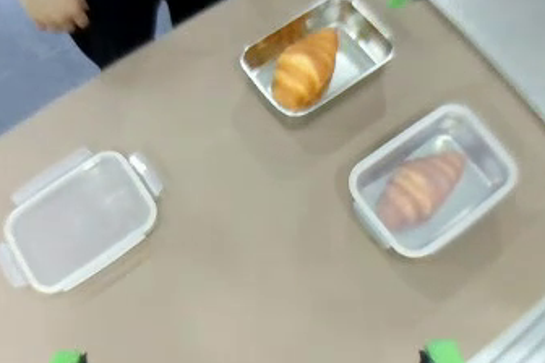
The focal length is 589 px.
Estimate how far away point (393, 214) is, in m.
0.700
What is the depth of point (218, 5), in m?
0.835
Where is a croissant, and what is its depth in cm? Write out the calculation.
Location: (305, 68)
Edge pixels: (275, 61), (331, 74)
Size in pixels = √((331 − 275)² + (74 − 61)²) = 57 px
Real size ≈ 7.4 cm
Distance from the camera = focal length × real size / size in pixels = 589 × 7.4 / 57 = 76.5 cm
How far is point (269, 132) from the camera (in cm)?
76.3
